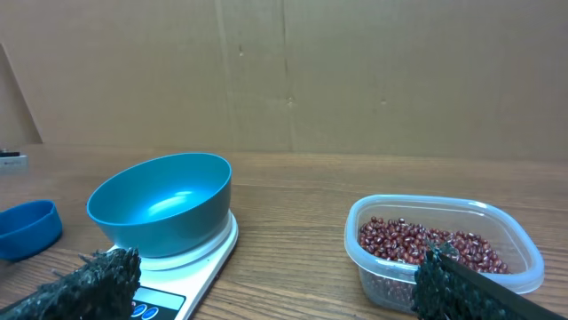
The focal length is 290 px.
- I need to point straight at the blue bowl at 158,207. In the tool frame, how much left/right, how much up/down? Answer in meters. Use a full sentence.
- In the end effector's frame, pointing the fingers straight at the blue bowl at 158,207 calls for a shift of 0.178 meters to the left and 0.163 meters down.
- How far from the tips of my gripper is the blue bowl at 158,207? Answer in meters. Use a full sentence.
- The separation between the fingertips and the blue bowl at 158,207 measures 0.364 meters.
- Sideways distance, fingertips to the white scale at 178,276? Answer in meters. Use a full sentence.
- The arm's lateral step to align the jaws with the white scale is 0.115 meters to the left.
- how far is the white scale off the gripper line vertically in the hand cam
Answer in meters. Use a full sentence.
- In the tool frame, the up-or-down offset from the tool line to the white scale is 0.178 meters down.
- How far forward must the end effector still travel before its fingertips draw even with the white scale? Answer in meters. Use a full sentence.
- The along-axis distance from the fingertips to the white scale works out to 0.162 meters.
